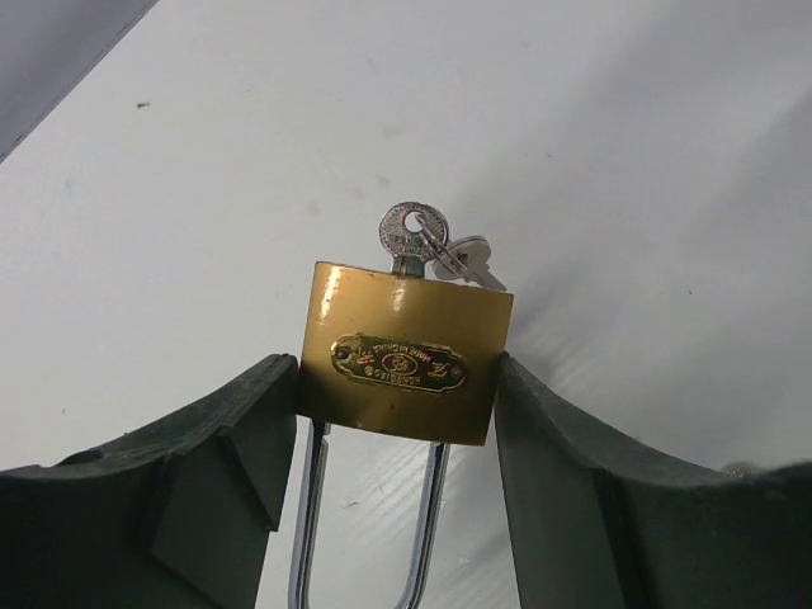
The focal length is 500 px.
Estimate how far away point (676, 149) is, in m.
0.242
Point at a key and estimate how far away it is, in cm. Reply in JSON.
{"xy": [463, 260], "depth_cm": 14.6}
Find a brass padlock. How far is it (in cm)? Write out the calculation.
Location: (401, 352)
Endpoints: (304, 339), (497, 371)
Size in pixels = sqrt((497 - 304)**2 + (371 - 339)**2) = 196 px
Real size ~ 5.4 cm
Depth = focal length * real size / size in pixels = 500 * 5.4 / 196 = 13.8 cm
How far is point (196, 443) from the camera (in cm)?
8.1
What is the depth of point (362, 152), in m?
0.299
